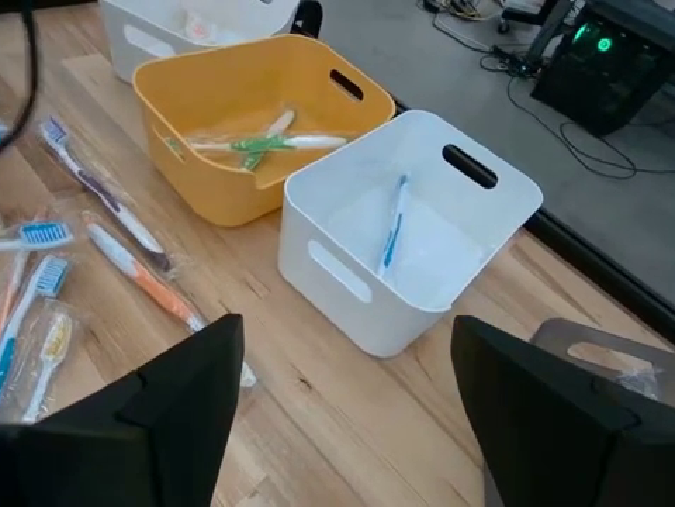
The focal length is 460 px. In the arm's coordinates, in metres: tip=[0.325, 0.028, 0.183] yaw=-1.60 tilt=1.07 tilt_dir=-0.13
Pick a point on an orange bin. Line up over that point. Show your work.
Orange bin: at (263, 127)
Going straight down, the gripper lands: below the picture
Error right in the picture ≈ -0.020 m
Error up in the picture ≈ 0.346 m
Picture right, in the arm's axes = (cos(yaw), sin(yaw)) = (cos(-1.60), sin(-1.60)) = (-0.029, -1.000)
Picture up, in the arm's axes = (-sin(yaw), cos(yaw)) = (1.000, -0.029)
Move = error right × picture right + error up × picture up = -0.020 × (-0.029, -1.000) + 0.346 × (1.000, -0.029) = (0.347, 0.010) m
New position = tip + move = (0.325, 0.028) + (0.347, 0.010) = (0.672, 0.038) m
Length of the move = √(0.347² + 0.010²) = 0.347 m
Lined up before the move (within 0.02 m)? 0.347 ≥ 0.02, so no
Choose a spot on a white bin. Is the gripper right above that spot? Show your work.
White bin: at (409, 233)
Going straight down, the gripper lands: below the picture
Error right in the picture ≈ 0.121 m
Error up in the picture ≈ 0.229 m
Picture right, in the arm's axes = (cos(yaw), sin(yaw)) = (cos(-1.60), sin(-1.60)) = (-0.029, -1.000)
Picture up, in the arm's axes = (-sin(yaw), cos(yaw)) = (1.000, -0.029)
Move = error right × picture right + error up × picture up = 0.121 × (-0.029, -1.000) + 0.229 × (1.000, -0.029) = (0.225, -0.128) m
New position = tip + move = (0.325, 0.028) + (0.225, -0.128) = (0.550, -0.100) m
Length of the move = √(0.225² + (-0.128)²) = 0.259 m
Lined up (within 0.02 m)? 0.259 ≥ 0.02, so no
